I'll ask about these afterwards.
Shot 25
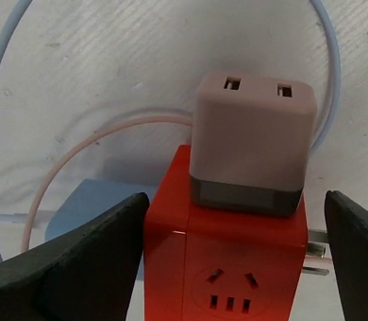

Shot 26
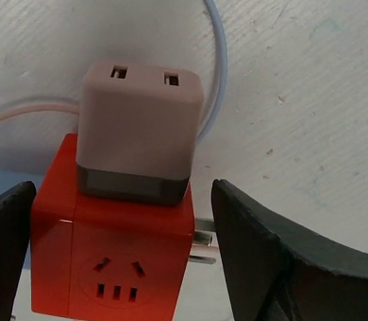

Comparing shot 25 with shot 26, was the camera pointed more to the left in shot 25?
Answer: yes
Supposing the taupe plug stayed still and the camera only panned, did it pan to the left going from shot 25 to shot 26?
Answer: no
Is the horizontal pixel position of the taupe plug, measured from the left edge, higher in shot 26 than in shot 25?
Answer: no
